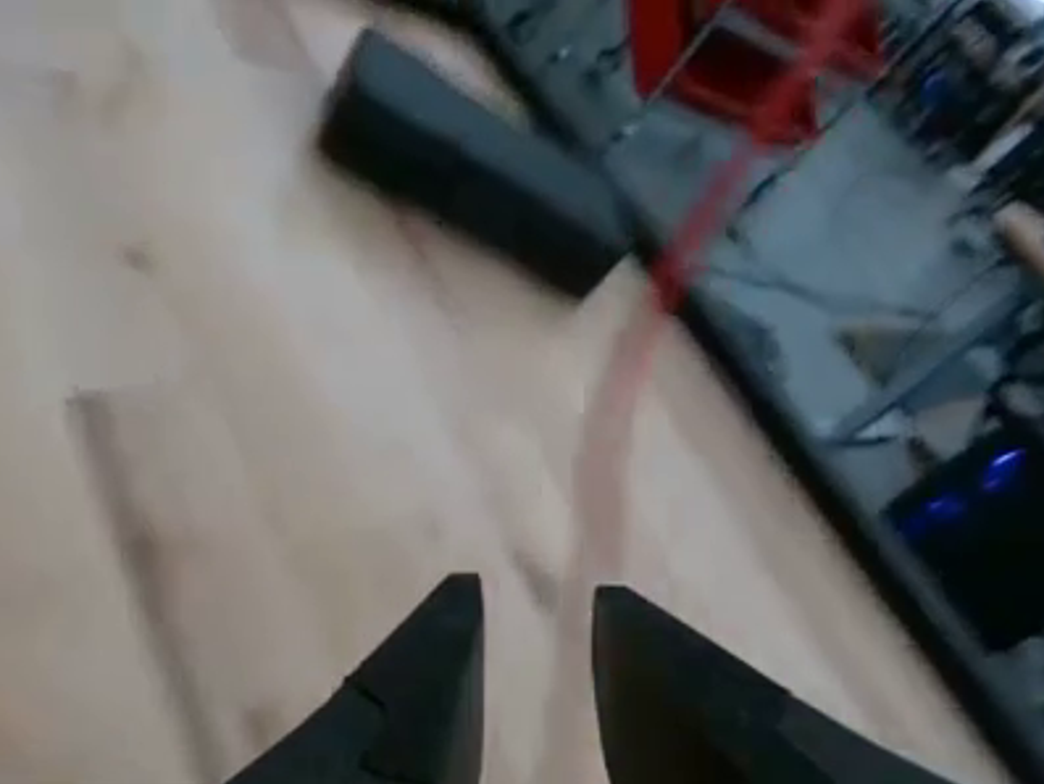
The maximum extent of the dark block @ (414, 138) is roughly 6.2 inches.
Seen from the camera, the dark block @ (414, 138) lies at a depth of 15.1 inches.
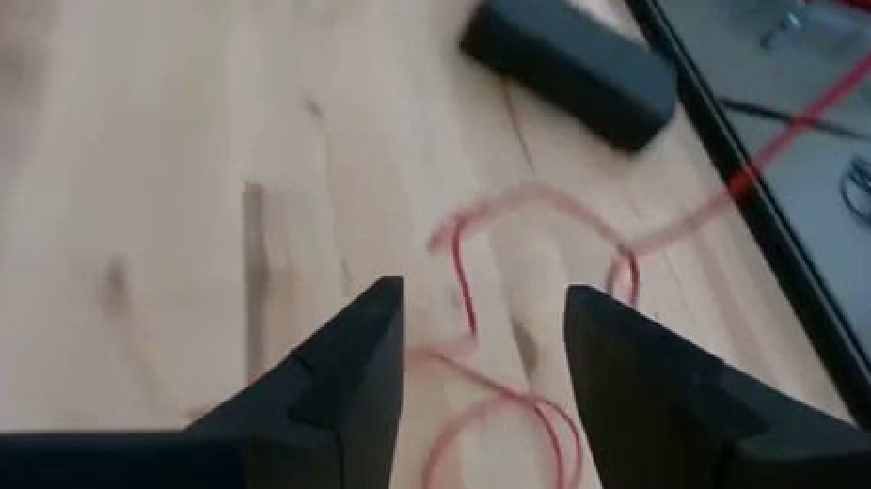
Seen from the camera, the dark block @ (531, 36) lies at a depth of 16.1 inches.
